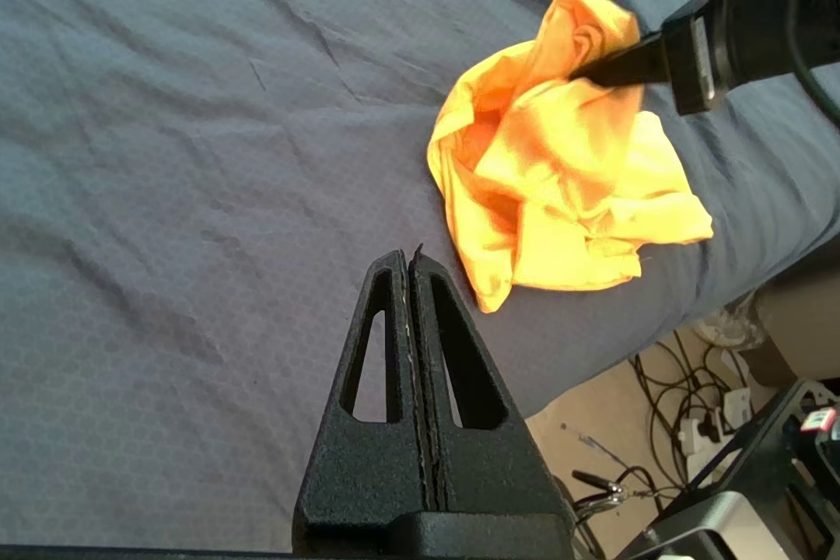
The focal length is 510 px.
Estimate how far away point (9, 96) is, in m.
0.26
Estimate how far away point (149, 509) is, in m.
0.24
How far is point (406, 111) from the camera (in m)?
0.38
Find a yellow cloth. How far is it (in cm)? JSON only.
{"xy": [556, 168], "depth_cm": 35.1}
